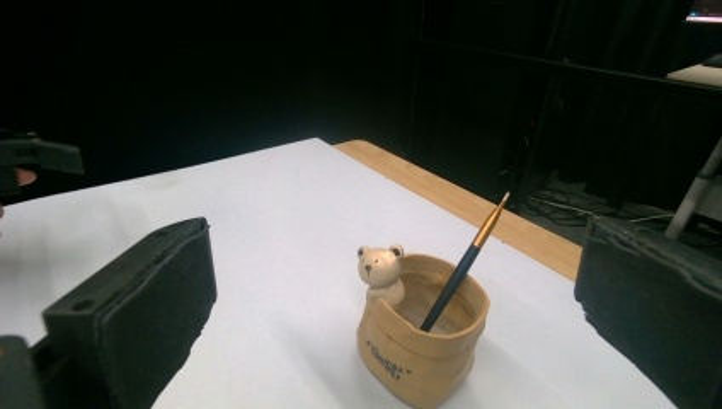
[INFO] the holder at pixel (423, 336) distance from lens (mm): 211
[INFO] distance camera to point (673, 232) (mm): 1351
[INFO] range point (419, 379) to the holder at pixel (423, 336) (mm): 40
